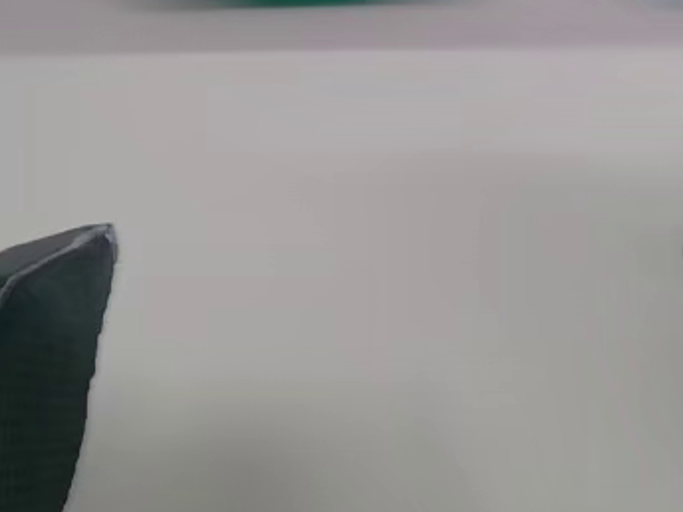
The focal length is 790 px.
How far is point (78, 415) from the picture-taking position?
9.0cm

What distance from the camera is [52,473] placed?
81 millimetres

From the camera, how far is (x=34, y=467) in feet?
0.250

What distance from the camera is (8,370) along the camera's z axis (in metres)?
0.071

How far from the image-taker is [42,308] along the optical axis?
79mm

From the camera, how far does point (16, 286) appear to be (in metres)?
0.073

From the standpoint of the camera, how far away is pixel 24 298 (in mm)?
74

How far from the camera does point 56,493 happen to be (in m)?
0.083
